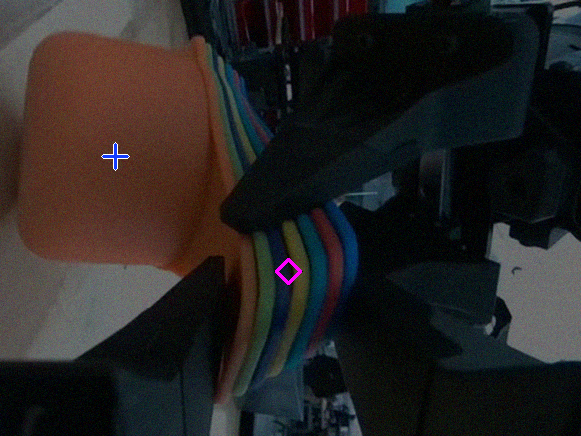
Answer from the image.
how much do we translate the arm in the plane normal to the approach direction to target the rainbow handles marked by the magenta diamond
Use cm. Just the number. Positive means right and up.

[+0.2, +1.1]

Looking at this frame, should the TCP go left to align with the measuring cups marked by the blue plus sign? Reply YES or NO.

YES.

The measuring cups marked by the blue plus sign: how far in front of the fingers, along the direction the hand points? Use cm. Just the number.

2.1

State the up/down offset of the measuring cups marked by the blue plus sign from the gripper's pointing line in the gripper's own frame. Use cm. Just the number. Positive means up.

+2.4

